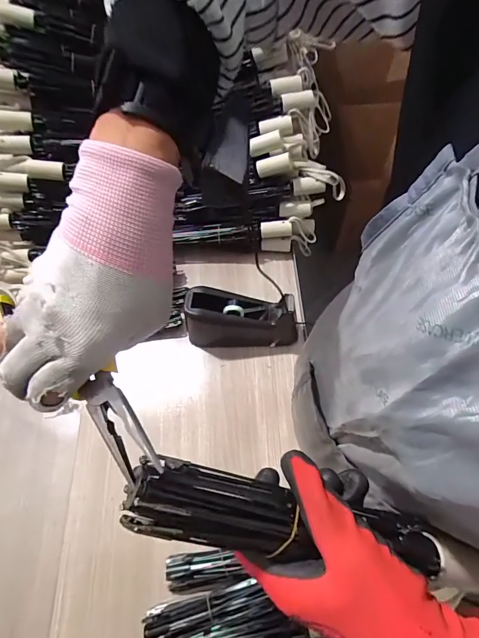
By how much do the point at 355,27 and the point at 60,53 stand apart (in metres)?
0.733

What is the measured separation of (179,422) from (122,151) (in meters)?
0.505

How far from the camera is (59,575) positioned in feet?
1.807

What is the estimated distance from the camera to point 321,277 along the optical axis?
1.262m

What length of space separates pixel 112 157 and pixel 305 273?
1.089 m

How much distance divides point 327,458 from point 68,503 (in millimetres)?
468

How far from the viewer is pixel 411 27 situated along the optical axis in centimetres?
20.8

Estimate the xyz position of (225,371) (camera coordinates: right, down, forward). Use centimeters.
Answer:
(-2.6, 9.5, 67.5)

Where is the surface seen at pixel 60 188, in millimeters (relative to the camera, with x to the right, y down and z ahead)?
(-338, -246, 700)

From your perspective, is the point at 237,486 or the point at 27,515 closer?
the point at 237,486

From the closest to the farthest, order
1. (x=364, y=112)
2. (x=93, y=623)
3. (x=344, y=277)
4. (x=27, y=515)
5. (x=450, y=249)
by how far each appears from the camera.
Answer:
(x=450, y=249), (x=93, y=623), (x=27, y=515), (x=344, y=277), (x=364, y=112)

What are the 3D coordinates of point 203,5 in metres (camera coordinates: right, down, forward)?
(-0.020, -0.173, 0.205)

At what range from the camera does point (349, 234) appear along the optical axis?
1.215m

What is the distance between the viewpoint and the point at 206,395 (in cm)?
65.4

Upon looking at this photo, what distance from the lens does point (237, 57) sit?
231mm

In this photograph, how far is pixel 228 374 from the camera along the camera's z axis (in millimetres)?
675

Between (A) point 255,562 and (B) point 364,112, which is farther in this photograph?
(B) point 364,112

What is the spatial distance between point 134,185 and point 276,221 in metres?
0.571

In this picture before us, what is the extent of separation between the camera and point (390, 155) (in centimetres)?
171.7

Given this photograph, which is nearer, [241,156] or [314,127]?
[241,156]

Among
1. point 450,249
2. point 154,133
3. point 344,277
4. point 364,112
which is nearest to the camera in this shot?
point 450,249

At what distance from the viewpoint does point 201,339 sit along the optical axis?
684 millimetres

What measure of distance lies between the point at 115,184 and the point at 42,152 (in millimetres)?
637
